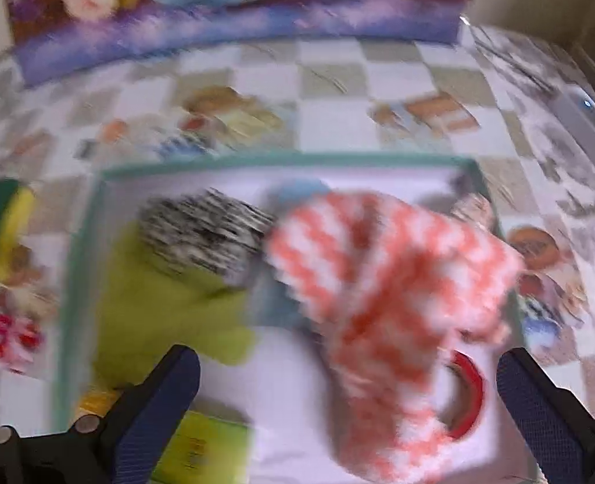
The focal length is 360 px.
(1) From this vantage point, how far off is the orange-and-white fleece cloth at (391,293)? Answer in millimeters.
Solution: 153
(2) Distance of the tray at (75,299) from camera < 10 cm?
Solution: No.
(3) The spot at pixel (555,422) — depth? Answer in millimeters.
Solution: 61
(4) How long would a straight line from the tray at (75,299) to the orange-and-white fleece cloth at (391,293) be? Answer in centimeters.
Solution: 22.7
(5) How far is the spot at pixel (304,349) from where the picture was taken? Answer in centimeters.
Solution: 21.1
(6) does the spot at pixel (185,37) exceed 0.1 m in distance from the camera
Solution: Yes.
